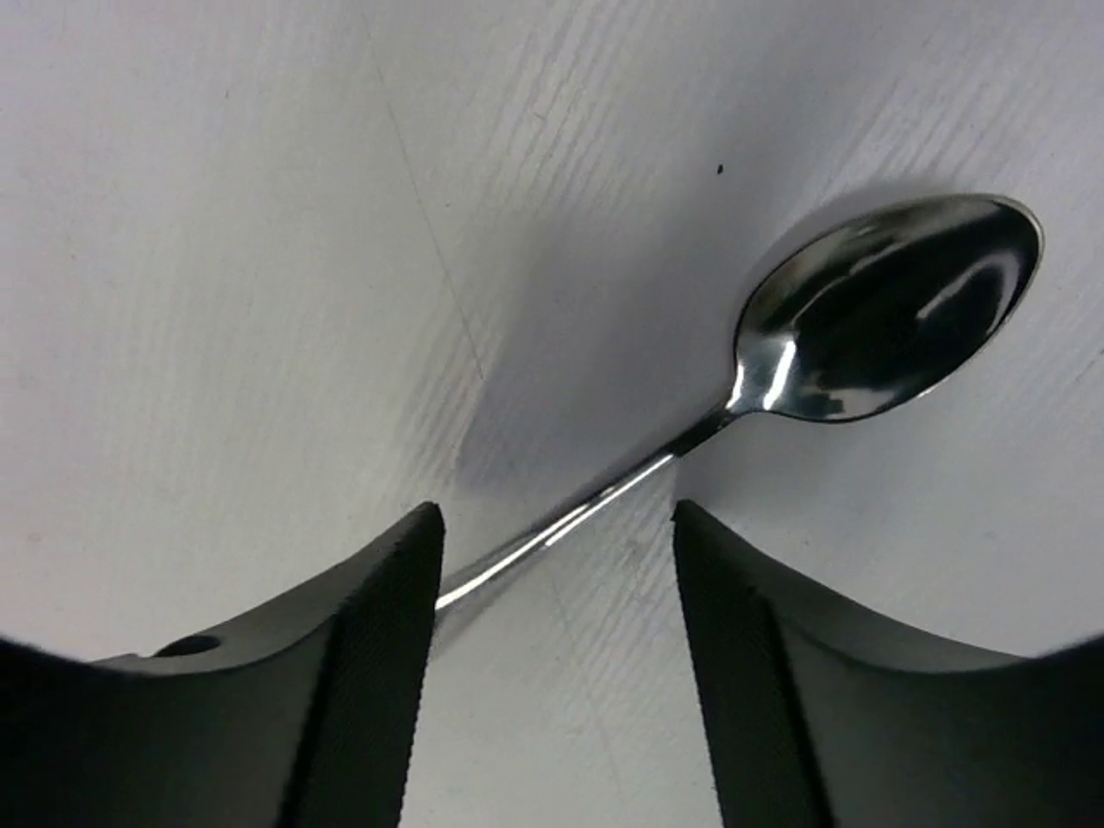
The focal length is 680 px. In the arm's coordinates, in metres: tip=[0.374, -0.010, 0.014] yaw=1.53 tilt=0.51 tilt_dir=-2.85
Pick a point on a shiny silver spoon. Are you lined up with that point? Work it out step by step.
Shiny silver spoon: pixel (868, 318)
Spot straight below the gripper: (564, 492)
Offset right in the image ≈ 0.057 m
Offset up in the image ≈ 0.044 m
Image right, in the arm's axes = (cos(yaw), sin(yaw)) = (cos(1.53), sin(1.53)) = (0.041, 0.999)
Image up, in the arm's axes = (-sin(yaw), cos(yaw)) = (-0.999, 0.041)
Move = offset right × image right + offset up × image up = 0.057 × (0.041, 0.999) + 0.044 × (-0.999, 0.041) = (-0.042, 0.059) m
Target = tip + move = (0.374, -0.010) + (-0.042, 0.059) = (0.332, 0.049) m
Distance to move = √((-0.042)² + 0.059²) = 0.072 m
Lined up (within 0.02 m)? 0.072 ≥ 0.02, so no
